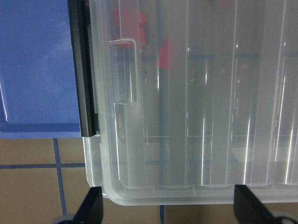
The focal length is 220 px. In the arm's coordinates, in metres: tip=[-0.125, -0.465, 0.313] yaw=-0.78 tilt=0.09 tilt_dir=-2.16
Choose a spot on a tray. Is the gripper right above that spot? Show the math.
Tray: at (36, 70)
Going straight down, the gripper lands at: (154, 111)
Offset right in the picture: about -0.241 m
Offset up in the picture: about 0.091 m
Picture right, in the arm's axes = (cos(yaw), sin(yaw)) = (cos(-0.78), sin(-0.78)) = (0.711, -0.703)
Picture up, in the arm's axes = (-sin(yaw), cos(yaw)) = (0.703, 0.711)
Move = offset right * picture right + offset up * picture up = -0.241 * (0.711, -0.703) + 0.091 * (0.703, 0.711) = (-0.107, 0.234) m
New position = tip + move = (-0.125, -0.465) + (-0.107, 0.234) = (-0.232, -0.231) m
Distance to move = sqrt((-0.107)^2 + 0.234^2) = 0.257 m
Lined up (within 0.02 m)? 0.257 >= 0.02, so no
